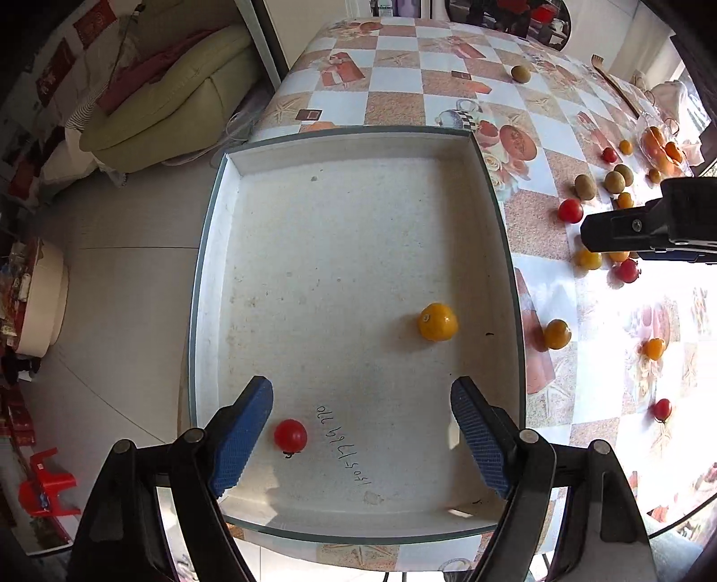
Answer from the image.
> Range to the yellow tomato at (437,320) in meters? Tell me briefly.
The camera is 0.159 metres from the yellow tomato at (437,320).
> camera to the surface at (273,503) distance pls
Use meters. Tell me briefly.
0.160 metres, roughly.
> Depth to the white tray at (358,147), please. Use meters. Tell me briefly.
The white tray at (358,147) sits about 0.204 metres away.
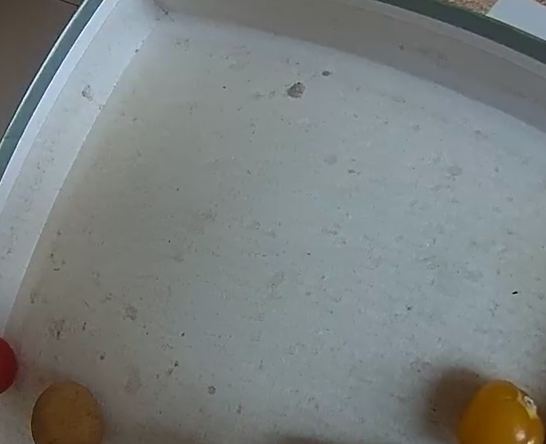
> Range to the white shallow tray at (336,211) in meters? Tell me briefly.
The camera is 0.139 metres from the white shallow tray at (336,211).
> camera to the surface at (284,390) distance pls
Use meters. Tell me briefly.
0.129 metres, roughly.
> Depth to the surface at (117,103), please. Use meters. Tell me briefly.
The surface at (117,103) sits about 0.179 metres away.
